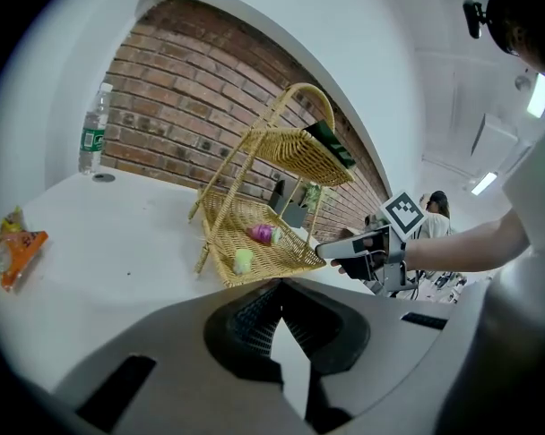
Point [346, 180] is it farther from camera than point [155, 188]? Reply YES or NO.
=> NO.
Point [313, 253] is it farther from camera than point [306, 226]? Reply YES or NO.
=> NO.
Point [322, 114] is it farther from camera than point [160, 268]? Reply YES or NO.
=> YES.
